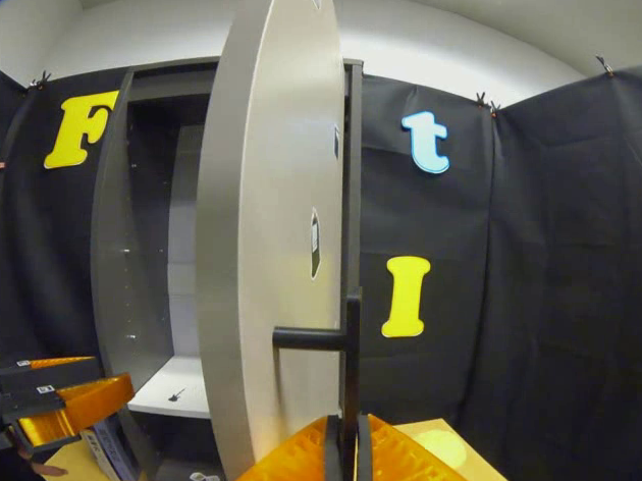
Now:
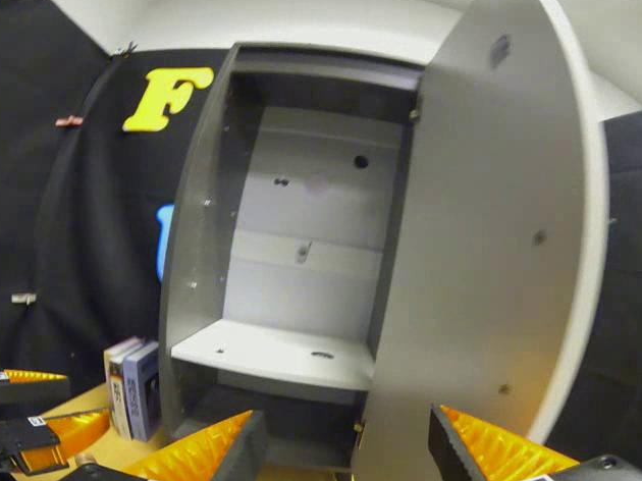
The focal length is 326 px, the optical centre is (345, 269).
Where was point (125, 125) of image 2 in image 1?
[46, 163]
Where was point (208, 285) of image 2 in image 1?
[149, 327]
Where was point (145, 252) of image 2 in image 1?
[86, 296]
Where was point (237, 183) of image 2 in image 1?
[161, 214]
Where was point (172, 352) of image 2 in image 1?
[128, 405]
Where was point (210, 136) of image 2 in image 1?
[116, 172]
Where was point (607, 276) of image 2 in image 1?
[559, 254]
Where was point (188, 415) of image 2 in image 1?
[163, 457]
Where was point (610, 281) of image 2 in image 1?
[563, 259]
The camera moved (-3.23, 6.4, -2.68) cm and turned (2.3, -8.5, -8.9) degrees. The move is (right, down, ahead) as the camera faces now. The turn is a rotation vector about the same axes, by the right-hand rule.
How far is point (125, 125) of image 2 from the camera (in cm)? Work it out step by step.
Match in image 1: (46, 163)
Lens distortion: too large to triangulate
Depth ≈ 83.9 cm
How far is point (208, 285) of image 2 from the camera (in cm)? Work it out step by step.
Match in image 1: (149, 327)
Lens distortion: too large to triangulate
Depth ≈ 60.4 cm
